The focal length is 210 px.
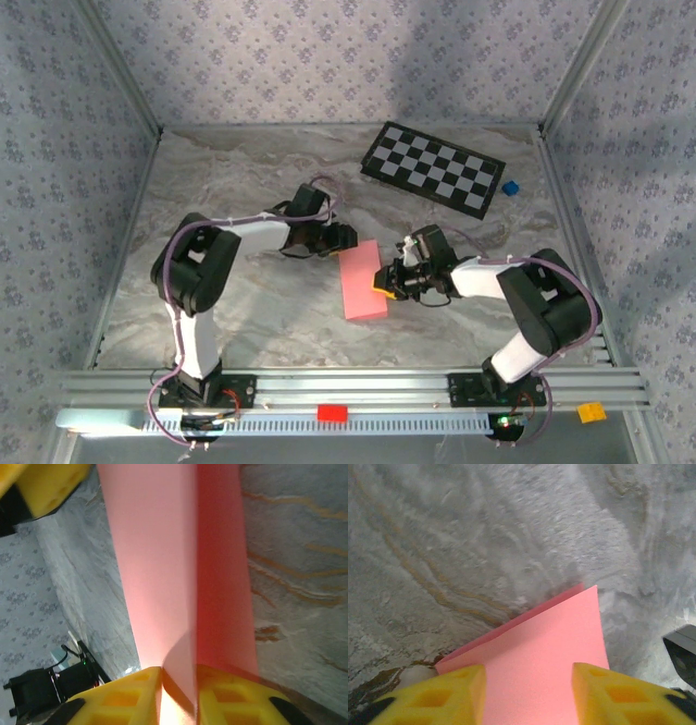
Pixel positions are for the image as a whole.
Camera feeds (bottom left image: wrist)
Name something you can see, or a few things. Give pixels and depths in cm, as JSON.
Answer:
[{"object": "paper", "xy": [158, 557], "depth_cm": 10.9}]

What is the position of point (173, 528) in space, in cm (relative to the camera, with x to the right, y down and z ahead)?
(0.0, -2.9, 9.1)

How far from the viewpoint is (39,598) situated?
636 mm

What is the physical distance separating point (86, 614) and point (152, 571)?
262mm

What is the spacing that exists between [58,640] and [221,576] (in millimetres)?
752

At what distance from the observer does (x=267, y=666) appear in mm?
77

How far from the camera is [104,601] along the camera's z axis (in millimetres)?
226

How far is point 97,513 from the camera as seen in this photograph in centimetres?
16.2

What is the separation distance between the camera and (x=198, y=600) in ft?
0.298

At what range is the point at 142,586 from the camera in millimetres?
134

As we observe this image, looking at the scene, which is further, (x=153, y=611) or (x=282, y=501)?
(x=153, y=611)

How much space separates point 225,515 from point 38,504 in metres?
0.123

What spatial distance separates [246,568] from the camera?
7.0 cm

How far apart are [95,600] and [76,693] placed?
0.829 ft

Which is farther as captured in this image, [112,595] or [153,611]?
[112,595]

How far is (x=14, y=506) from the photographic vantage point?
0.429ft

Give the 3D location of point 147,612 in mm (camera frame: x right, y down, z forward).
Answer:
(-18, 11, 138)
